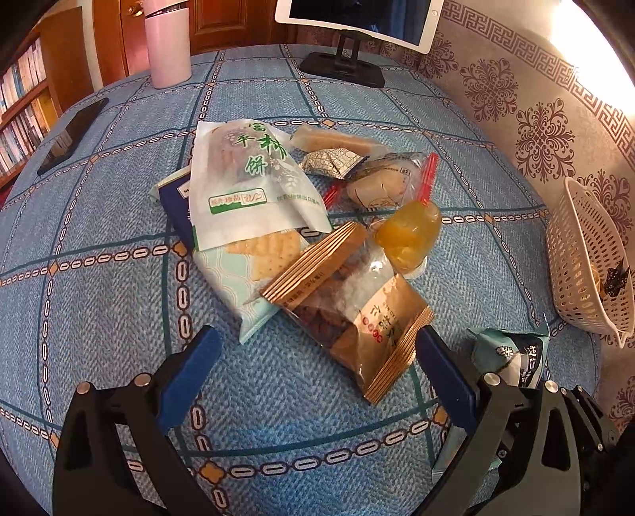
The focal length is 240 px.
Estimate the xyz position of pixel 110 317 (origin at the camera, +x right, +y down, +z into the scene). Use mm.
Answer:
(-120, 33, 103)

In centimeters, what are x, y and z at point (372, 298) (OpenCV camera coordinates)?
(2.7, 1.8, 11.2)

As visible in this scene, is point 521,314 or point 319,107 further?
point 319,107

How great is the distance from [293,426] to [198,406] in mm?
47

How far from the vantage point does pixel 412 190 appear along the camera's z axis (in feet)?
0.401

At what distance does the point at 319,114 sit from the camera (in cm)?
22.1

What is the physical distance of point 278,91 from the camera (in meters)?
0.243

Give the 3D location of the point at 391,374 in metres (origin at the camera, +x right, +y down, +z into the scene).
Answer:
(0.038, 0.057, 0.108)

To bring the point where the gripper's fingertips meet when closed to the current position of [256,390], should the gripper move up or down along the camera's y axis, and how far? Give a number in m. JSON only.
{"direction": "down", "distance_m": 0.028}

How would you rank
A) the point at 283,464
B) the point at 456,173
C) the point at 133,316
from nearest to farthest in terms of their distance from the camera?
1. the point at 283,464
2. the point at 133,316
3. the point at 456,173

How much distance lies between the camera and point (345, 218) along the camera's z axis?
15.8cm

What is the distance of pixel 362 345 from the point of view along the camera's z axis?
0.105 m

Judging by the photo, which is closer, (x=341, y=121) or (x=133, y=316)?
(x=133, y=316)

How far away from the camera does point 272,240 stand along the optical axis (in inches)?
4.95

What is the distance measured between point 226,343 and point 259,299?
0.031 metres

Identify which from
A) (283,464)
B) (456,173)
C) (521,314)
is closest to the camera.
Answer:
(283,464)

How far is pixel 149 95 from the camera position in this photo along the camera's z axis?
0.739ft

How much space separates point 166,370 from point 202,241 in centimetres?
6.8

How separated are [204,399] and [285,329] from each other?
0.056m

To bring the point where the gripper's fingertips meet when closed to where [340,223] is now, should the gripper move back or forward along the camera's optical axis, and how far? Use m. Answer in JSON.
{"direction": "forward", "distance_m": 0.026}

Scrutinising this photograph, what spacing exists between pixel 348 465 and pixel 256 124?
0.212 metres

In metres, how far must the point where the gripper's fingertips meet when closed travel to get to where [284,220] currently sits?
0.059

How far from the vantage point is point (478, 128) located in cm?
28.8

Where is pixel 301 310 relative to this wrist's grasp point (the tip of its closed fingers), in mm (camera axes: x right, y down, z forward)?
(-6, -13, -23)

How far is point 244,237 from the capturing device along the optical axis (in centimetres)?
12.2

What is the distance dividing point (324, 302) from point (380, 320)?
1.12 inches

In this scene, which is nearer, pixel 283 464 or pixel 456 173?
pixel 283 464
